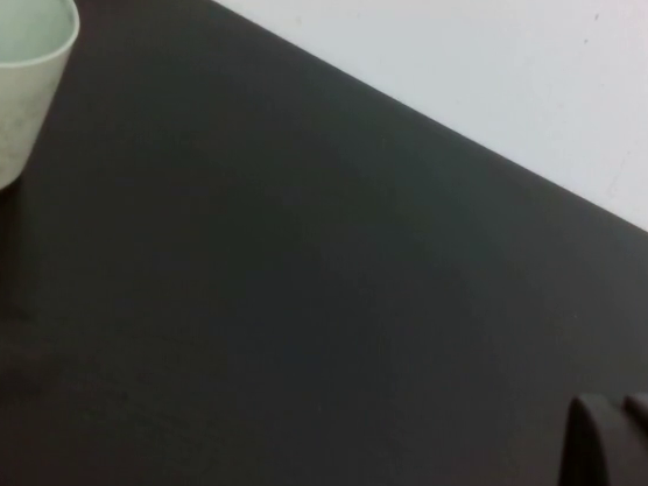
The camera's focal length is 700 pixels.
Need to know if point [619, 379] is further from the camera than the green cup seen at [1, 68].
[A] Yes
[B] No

A

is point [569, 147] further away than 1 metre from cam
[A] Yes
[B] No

B

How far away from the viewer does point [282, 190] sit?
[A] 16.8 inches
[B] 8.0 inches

A

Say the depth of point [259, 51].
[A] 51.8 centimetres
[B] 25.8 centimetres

A

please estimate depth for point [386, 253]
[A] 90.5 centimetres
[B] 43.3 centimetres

B

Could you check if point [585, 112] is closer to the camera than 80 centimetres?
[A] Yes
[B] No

A

